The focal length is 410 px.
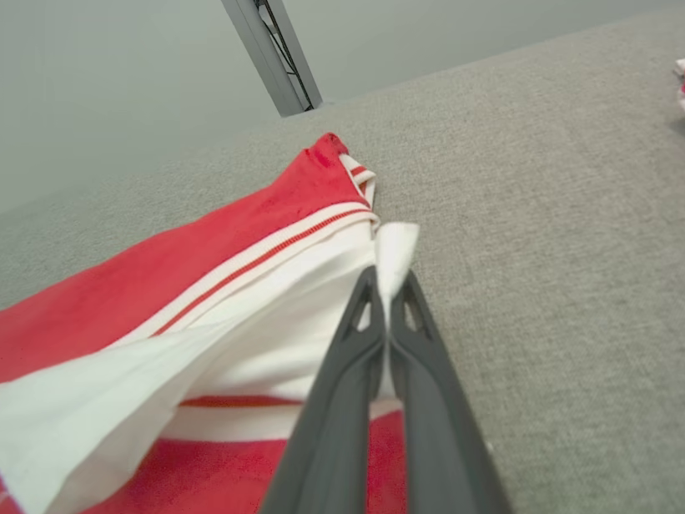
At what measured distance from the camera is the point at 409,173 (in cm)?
20.7

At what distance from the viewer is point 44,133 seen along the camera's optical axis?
2.177ft

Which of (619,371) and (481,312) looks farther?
(481,312)

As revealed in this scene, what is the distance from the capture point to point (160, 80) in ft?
2.008

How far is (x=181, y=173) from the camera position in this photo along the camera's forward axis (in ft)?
1.033

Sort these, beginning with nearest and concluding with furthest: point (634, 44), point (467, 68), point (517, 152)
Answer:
point (517, 152) < point (634, 44) < point (467, 68)

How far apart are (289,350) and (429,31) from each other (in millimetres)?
562

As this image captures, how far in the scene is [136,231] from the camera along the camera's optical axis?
0.871 feet

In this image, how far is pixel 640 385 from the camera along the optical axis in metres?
0.103

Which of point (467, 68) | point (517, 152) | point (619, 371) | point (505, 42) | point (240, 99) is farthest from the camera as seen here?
point (240, 99)

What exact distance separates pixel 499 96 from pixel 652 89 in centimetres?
8.1

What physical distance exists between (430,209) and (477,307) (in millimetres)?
59

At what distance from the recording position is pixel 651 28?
24.2 cm

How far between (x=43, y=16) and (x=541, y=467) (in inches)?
28.79

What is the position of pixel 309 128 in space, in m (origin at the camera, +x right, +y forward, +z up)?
(-0.023, 0.297, 0.092)

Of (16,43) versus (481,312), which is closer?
(481,312)

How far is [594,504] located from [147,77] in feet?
2.275

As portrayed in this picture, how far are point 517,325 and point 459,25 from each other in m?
0.547

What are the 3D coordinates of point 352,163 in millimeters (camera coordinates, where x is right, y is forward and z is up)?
(5, 209, 48)

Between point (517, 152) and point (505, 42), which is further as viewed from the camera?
point (505, 42)

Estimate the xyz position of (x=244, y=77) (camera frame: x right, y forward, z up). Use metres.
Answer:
(-0.139, 0.609, 0.260)

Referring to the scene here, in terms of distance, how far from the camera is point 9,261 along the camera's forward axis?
1.027 ft

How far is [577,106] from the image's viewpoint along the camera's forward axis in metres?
0.202
